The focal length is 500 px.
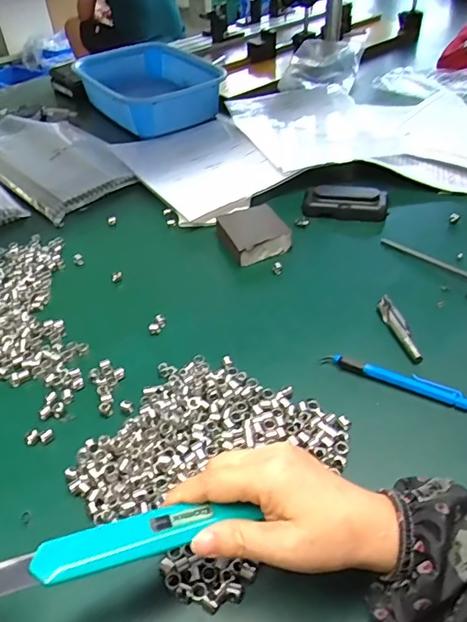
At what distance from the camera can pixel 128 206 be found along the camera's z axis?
69.2 cm

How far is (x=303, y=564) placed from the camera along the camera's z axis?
10.23 inches

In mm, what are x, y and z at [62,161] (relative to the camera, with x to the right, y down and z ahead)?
(-268, -234, 774)

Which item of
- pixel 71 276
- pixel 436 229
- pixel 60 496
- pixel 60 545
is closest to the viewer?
pixel 60 545

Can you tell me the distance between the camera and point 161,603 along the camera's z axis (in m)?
0.318

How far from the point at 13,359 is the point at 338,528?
349 mm

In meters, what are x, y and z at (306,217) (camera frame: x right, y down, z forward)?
(0.096, -0.122, 0.650)

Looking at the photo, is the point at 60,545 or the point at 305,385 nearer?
the point at 60,545

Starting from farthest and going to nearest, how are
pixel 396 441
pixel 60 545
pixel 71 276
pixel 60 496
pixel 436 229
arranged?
pixel 436 229 > pixel 71 276 > pixel 396 441 > pixel 60 496 > pixel 60 545

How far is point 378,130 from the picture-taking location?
0.981 meters

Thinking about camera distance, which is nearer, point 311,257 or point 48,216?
point 311,257

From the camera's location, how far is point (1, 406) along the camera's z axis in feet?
1.473

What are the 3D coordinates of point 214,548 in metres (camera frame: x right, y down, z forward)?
(-0.011, 0.129, 0.269)

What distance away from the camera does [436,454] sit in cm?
44.8

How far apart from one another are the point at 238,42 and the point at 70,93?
41.2cm

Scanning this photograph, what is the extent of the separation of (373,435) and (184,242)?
325mm

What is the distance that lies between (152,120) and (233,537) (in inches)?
29.28

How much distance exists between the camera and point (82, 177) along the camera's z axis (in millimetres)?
734

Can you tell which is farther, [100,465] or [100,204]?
[100,204]

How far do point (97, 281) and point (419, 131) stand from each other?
64.6 centimetres

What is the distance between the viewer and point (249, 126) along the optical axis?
4.559 ft

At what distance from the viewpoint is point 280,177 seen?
2.200 ft

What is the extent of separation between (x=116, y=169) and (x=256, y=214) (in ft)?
0.884
